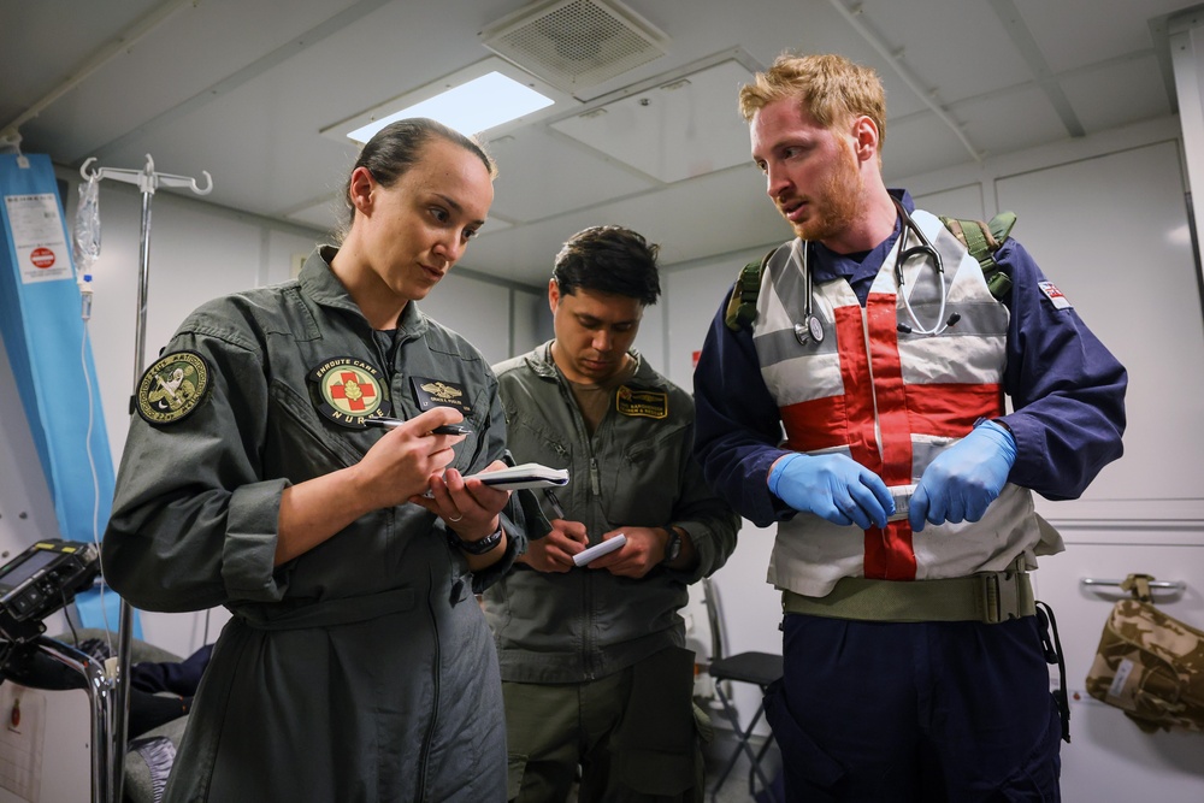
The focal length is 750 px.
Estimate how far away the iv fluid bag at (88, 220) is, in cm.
258.8
